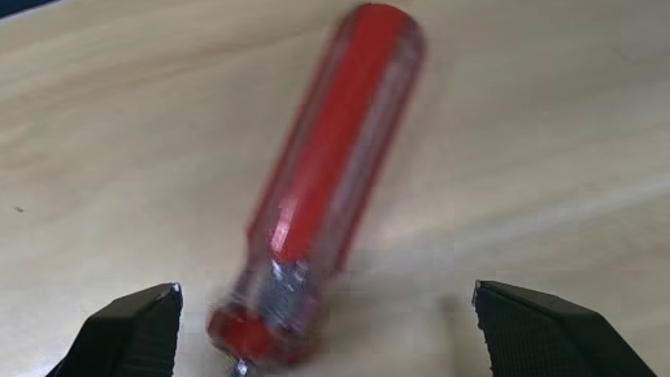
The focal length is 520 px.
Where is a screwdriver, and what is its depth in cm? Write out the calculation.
Location: (312, 203)
Edges: (242, 270), (323, 305)
Apparent span = √((323 − 242)² + (305 − 270)²) = 88 px
Actual span ≈ 2.0 cm
Distance = focal length × actual span / apparent span = 520 × 2.0 / 88 = 11.8 cm
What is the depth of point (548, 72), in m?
0.13
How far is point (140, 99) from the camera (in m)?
0.13
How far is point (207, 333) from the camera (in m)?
0.12
